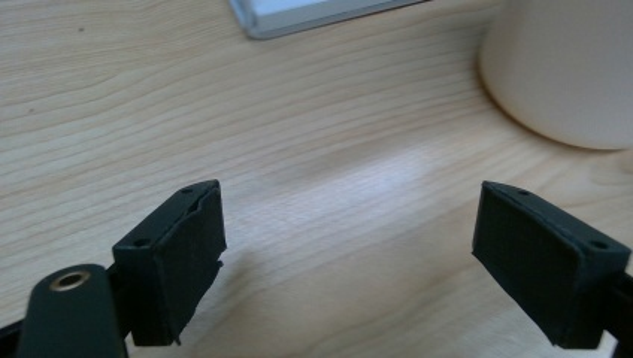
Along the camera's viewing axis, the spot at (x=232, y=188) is 12.5 cm out.
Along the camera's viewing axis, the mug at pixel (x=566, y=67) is 11.6 cm out.
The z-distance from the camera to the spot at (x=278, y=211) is 12.1 cm.
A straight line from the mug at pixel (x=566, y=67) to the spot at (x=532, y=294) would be 9.1 cm long.
